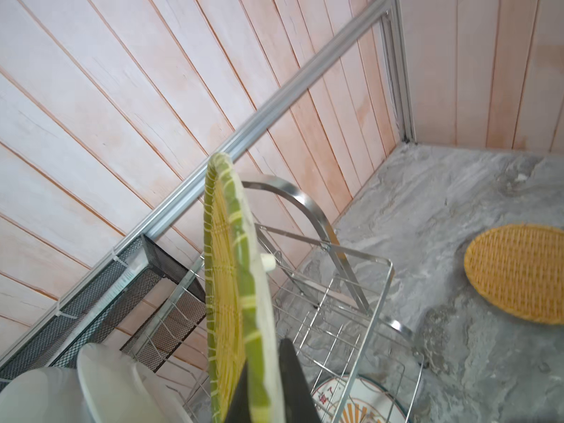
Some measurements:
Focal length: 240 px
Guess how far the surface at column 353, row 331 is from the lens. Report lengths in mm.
500 millimetres
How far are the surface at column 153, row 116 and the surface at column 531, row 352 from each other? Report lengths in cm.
69 centimetres
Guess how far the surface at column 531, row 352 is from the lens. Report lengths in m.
0.37 metres
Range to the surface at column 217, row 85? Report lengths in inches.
17 inches
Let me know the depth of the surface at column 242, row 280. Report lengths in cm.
7 centimetres
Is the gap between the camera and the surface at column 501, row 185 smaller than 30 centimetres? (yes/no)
No
